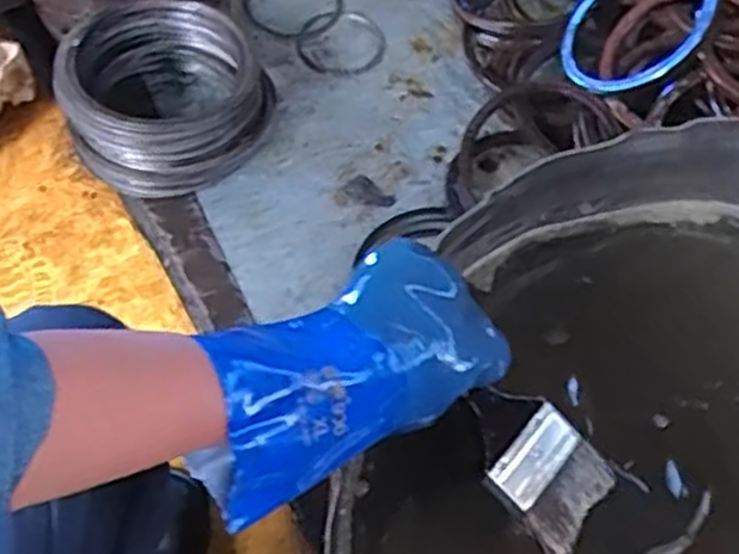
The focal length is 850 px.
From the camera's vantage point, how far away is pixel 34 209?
1079 millimetres

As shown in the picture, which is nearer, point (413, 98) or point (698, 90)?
point (698, 90)

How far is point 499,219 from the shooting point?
65.0 centimetres

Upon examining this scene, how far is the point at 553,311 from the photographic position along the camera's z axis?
68.5 cm

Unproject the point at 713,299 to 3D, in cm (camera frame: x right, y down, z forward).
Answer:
(27.2, 1.7, 67.8)

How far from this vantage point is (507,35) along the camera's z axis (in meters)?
1.150

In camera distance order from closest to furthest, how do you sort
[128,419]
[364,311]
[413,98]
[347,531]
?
[128,419], [364,311], [347,531], [413,98]

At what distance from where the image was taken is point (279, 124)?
3.551ft

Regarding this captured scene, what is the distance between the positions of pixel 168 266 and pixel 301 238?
0.536 ft

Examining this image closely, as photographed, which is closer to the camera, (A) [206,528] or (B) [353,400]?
(B) [353,400]

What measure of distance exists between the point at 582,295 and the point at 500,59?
0.551m

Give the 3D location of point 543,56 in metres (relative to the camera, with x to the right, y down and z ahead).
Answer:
(0.229, -0.292, 1.104)

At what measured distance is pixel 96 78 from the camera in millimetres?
1097

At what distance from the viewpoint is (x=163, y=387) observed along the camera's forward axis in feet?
1.289

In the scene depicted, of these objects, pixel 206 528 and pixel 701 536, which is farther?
pixel 206 528

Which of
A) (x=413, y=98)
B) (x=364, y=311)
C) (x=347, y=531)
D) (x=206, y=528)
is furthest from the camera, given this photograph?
(x=413, y=98)

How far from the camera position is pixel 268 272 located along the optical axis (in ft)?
3.273

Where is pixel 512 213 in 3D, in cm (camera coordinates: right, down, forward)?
(10.9, -5.0, 64.9)

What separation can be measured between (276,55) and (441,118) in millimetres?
260

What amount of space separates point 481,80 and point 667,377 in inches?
23.36

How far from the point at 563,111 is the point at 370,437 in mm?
748

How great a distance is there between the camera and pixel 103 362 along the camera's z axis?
0.368m

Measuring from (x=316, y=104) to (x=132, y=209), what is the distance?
0.280 metres
